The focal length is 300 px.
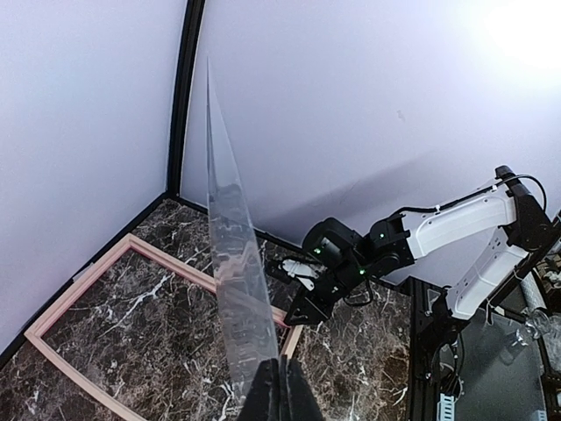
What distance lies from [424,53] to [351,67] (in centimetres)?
15.6

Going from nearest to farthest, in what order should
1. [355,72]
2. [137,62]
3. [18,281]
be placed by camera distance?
1. [18,281]
2. [137,62]
3. [355,72]

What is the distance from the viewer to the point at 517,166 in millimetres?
520

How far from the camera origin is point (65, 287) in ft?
1.675

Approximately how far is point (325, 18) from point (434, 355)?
75.3cm

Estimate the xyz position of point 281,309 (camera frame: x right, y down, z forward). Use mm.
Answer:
(18, 202, 606)

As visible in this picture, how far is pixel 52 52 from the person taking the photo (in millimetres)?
309

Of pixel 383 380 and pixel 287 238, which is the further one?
pixel 287 238

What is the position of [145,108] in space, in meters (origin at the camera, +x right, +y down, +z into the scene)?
(-0.281, -0.229, 0.599)

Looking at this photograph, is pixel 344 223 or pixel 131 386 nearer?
pixel 131 386

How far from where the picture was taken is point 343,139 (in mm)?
639

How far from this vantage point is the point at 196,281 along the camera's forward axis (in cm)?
60.5

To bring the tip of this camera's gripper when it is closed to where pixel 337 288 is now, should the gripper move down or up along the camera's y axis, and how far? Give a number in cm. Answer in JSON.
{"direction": "down", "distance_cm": 7.4}

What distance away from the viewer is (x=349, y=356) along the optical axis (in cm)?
54.5

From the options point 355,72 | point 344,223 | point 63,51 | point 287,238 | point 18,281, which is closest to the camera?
point 63,51

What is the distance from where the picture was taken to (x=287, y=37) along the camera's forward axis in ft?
1.838

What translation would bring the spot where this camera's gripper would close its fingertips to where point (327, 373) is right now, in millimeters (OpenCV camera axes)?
(100, 251, 416)

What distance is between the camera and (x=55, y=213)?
0.442 metres

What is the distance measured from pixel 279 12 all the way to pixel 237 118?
0.271m

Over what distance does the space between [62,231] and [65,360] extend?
0.238 m

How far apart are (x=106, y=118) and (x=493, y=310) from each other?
112.3 centimetres

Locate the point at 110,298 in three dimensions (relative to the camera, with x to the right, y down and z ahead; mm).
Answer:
(-319, 170, 516)

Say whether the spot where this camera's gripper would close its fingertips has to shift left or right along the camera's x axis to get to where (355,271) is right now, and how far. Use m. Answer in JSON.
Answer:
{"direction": "right", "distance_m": 0.128}

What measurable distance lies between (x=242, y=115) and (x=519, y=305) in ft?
3.551

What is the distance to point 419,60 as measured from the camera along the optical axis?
0.498 metres

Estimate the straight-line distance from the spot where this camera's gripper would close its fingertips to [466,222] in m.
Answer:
0.407

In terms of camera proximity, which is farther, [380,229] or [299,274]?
[299,274]
